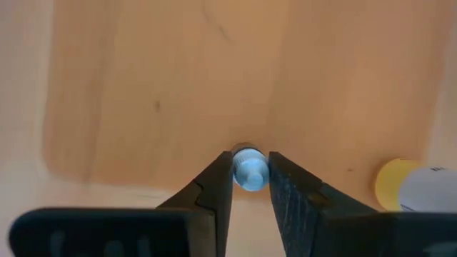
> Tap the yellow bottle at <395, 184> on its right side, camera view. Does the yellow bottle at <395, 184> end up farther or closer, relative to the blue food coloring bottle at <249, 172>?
Closer.
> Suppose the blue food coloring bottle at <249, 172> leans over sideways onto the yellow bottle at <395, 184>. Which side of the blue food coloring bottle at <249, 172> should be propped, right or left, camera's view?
Right.
